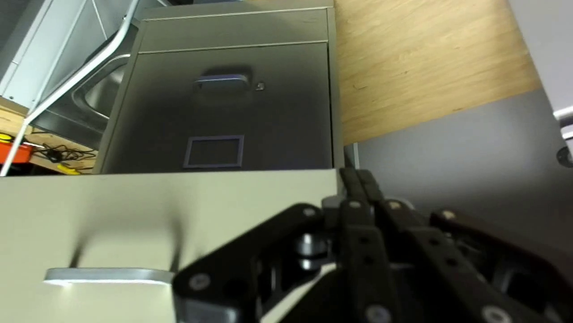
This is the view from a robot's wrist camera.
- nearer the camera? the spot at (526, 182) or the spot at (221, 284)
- The spot at (221, 284).
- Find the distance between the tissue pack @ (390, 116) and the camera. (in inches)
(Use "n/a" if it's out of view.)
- n/a
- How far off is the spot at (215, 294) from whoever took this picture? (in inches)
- 3.3 inches.
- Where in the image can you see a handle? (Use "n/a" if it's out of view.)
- (110, 275)
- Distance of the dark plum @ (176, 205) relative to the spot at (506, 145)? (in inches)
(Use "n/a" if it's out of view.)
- n/a
